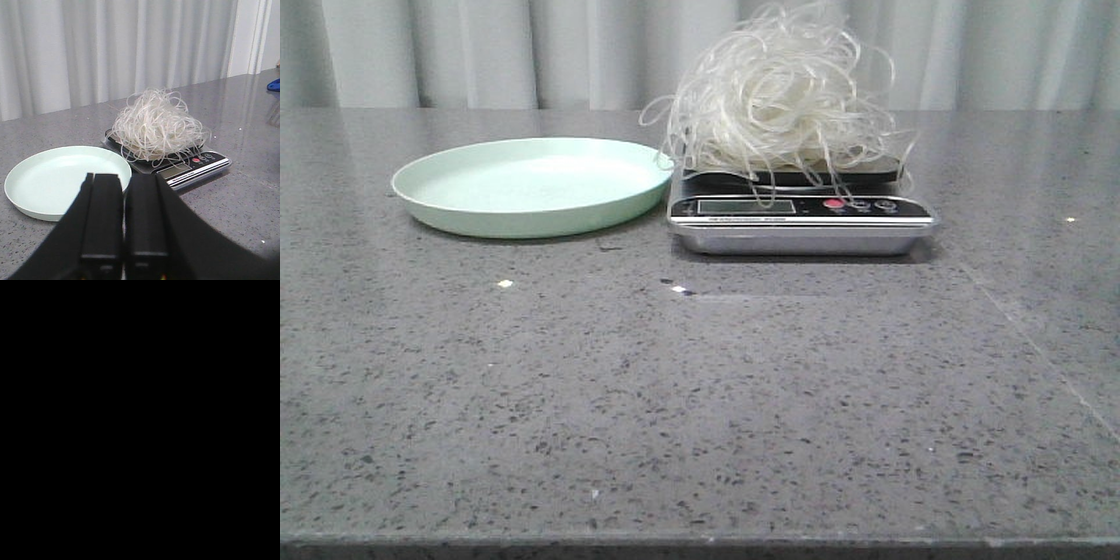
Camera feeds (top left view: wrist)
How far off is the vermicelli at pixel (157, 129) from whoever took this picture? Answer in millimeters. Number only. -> 437
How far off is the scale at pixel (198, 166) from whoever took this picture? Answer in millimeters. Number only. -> 454
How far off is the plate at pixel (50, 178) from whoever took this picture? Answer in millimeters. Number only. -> 452
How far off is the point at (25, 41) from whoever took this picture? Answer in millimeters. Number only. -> 686
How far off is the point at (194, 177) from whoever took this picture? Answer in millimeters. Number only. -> 428
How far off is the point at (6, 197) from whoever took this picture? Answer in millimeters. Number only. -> 410
